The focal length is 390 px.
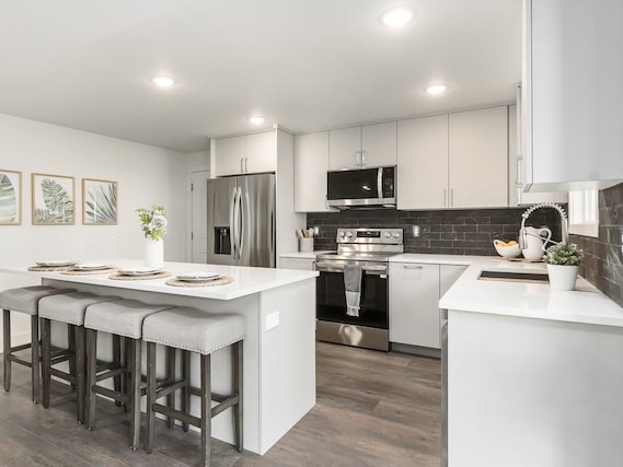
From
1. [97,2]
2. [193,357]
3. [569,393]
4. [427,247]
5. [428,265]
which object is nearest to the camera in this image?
[569,393]

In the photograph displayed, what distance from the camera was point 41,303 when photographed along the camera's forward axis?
2.42 meters

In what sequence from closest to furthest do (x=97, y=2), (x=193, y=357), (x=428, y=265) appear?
(x=97, y=2) → (x=193, y=357) → (x=428, y=265)

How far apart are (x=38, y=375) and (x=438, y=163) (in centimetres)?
360

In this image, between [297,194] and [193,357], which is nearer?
[193,357]

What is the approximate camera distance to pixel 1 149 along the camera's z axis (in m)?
3.49

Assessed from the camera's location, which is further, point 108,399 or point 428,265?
point 428,265

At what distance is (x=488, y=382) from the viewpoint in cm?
151

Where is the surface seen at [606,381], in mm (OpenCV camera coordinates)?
(1002, 504, 1365)

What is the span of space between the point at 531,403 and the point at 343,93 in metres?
2.42

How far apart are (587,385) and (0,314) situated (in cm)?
441

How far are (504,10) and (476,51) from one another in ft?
1.55

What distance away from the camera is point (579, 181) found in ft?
4.67

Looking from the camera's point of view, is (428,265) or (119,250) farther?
(119,250)

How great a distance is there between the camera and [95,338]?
2.20 m

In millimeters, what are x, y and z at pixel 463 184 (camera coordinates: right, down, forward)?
(1388, -450, 3617)

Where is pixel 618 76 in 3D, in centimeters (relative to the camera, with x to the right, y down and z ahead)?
(103, -53, 135)

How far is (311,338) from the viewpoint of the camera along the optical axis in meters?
2.52

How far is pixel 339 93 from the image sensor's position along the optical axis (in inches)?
121

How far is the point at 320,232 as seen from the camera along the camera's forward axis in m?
4.62

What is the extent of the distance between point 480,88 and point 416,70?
67cm

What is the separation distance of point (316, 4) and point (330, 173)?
2.37 m

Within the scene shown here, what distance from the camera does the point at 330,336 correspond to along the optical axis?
3.86 m
